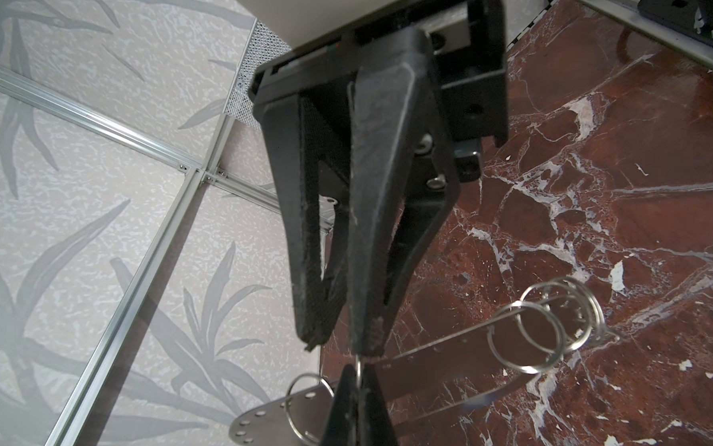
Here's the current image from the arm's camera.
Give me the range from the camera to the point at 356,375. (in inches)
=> 3in, roughly.
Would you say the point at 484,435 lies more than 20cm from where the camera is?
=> yes
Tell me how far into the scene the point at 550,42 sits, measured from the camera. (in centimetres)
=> 41cm from the camera.
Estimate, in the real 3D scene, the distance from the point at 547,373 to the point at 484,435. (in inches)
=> I get 4in.
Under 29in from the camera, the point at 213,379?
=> yes
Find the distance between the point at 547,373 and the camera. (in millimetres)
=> It's roughly 271mm from the lens.
